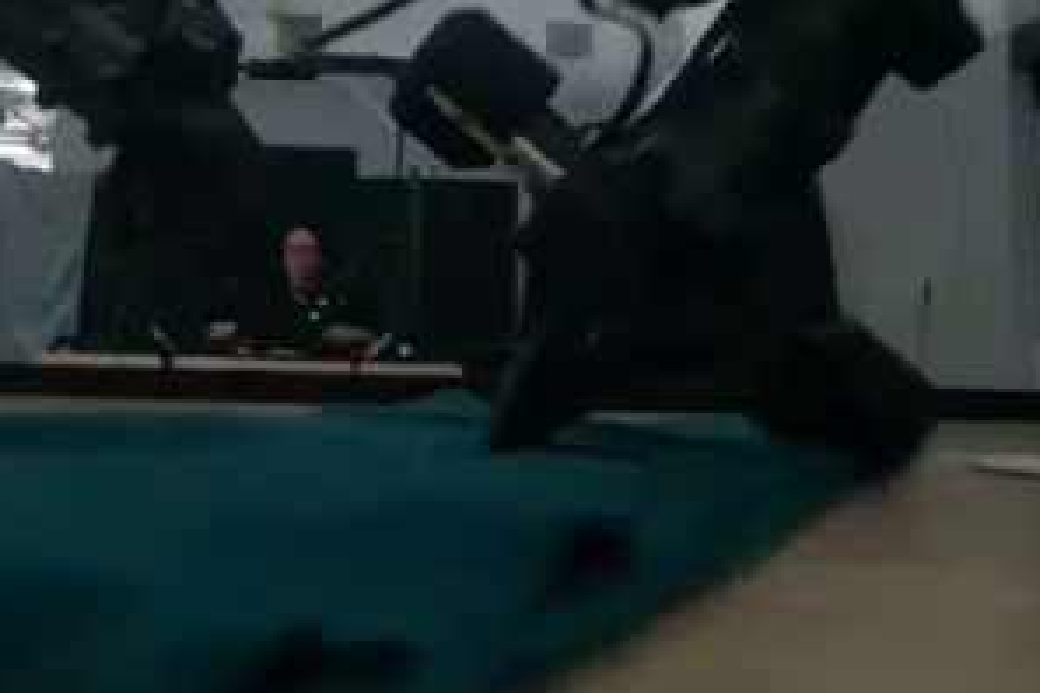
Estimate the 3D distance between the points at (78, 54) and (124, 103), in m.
0.036
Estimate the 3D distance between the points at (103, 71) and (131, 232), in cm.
11.4
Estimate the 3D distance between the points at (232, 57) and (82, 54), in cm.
9.8
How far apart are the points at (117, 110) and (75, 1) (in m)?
0.067
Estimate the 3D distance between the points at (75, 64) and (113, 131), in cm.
4.2
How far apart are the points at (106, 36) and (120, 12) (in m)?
0.059
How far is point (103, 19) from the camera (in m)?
0.635
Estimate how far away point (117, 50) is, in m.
0.618
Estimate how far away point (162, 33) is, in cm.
59.7
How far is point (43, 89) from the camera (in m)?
0.636
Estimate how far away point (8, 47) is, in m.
0.637
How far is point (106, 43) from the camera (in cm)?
62.0
